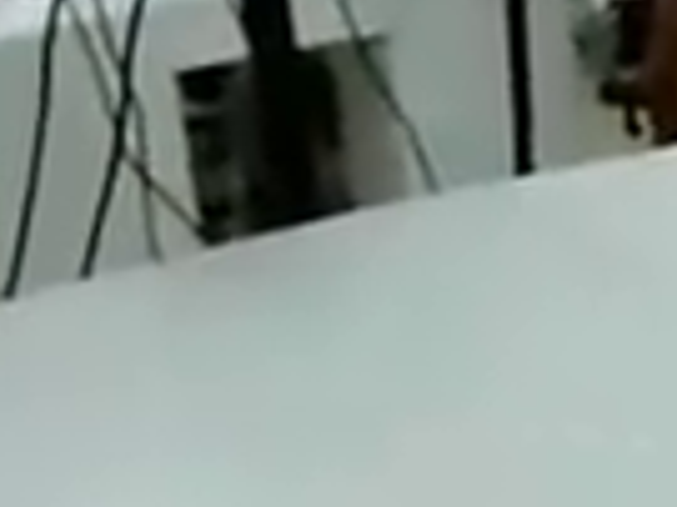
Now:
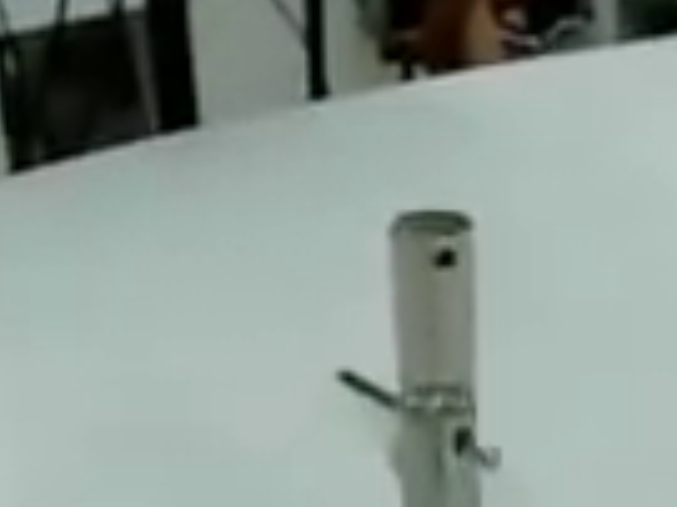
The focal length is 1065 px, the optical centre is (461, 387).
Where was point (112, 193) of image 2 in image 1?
[80, 349]
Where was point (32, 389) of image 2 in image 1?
out of view
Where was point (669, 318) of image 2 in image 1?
out of view
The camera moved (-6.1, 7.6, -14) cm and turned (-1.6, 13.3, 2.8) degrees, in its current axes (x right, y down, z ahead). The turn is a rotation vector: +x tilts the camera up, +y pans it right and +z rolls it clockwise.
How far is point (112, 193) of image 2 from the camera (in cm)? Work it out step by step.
In image 1: (80, 349)
Lens distortion: too large to triangulate
Depth by eye ≈ 47.2 cm
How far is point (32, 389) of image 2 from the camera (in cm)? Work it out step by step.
In image 1: out of view, so can't triangulate
Depth by eye ≈ 30.7 cm
